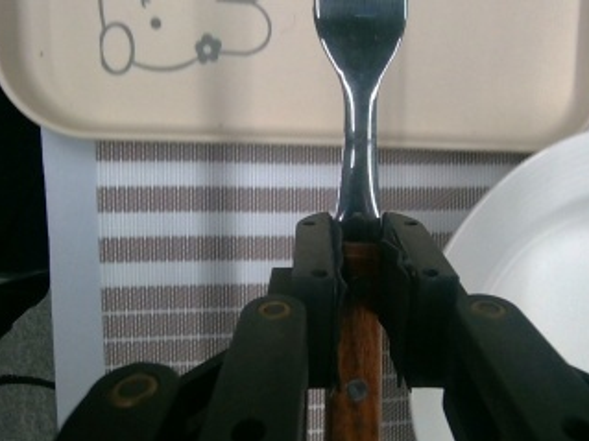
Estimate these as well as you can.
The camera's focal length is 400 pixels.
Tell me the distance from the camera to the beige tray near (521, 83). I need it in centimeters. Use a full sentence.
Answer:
The range from the camera to the beige tray near (521, 83) is 19cm.
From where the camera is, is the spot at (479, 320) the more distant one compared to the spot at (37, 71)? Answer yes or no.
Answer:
No
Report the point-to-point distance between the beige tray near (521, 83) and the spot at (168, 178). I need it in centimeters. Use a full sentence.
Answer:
The actual distance between the beige tray near (521, 83) and the spot at (168, 178) is close to 18cm.
